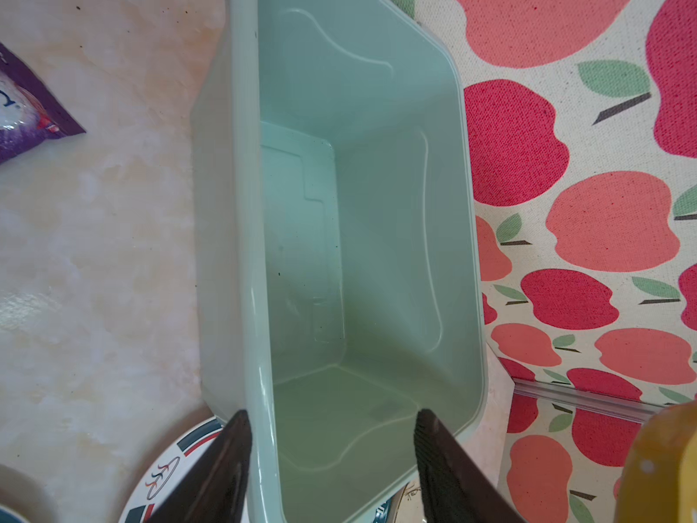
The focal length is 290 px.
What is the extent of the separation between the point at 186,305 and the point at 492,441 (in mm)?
764

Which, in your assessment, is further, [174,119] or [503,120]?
[503,120]

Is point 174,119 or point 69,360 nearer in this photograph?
point 69,360

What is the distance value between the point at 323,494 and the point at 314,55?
1.109 feet

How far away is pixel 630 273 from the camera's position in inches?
18.62

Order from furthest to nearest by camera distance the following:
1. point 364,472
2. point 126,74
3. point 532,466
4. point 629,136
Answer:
point 532,466 → point 629,136 → point 126,74 → point 364,472

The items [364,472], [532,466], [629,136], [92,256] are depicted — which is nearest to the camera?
[364,472]

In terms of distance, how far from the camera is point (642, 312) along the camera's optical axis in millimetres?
519

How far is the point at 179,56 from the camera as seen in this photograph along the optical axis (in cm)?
30.3

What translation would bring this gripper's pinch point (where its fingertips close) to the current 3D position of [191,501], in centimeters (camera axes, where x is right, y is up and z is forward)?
(-2.7, 0.3, -3.6)

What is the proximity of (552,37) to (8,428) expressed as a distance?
0.567m

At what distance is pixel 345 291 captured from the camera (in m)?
0.437

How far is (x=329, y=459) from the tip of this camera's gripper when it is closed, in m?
0.160

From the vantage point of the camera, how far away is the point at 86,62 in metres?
0.250

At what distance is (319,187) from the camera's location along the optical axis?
0.423 m

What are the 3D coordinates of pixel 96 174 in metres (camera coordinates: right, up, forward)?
(-0.227, 0.073, 0.250)

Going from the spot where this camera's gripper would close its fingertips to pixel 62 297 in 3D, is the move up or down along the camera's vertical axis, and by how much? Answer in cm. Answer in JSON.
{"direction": "up", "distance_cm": 2.1}

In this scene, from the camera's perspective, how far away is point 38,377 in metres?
0.219

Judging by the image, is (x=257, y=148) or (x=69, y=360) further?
(x=69, y=360)

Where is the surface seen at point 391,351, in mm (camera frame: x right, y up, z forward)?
(54, -107, 381)

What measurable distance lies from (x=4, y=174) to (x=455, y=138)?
1.309ft

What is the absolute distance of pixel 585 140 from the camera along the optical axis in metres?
0.357

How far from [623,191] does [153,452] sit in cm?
59.8

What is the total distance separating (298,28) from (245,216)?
0.196 meters

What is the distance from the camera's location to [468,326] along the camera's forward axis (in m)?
0.313

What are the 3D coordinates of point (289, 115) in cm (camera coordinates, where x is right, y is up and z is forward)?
(-7.5, 17.2, 36.1)

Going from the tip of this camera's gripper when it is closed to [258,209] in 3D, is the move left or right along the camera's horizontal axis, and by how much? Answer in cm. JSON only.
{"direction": "left", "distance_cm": 4.1}
